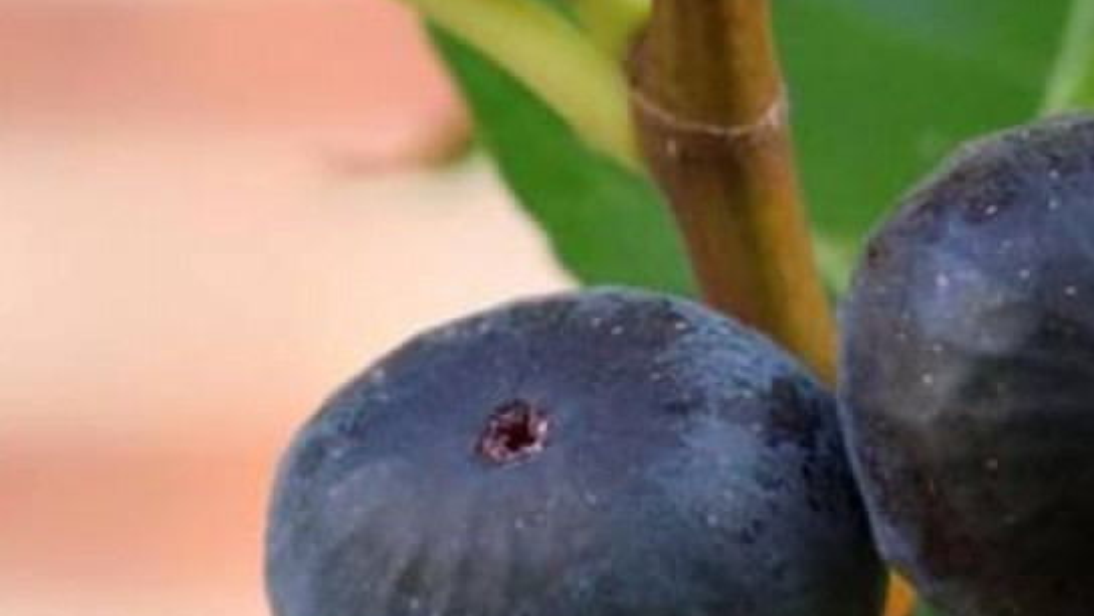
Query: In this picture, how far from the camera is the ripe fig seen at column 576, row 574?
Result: Around 40.0 cm
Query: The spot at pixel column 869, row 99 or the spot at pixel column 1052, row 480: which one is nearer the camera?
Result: The spot at pixel column 1052, row 480
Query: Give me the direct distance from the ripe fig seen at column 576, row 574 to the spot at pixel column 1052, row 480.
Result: Around 3.4 cm
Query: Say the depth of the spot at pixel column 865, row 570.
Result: Around 41.2 cm
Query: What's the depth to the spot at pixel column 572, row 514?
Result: Around 40.1 cm
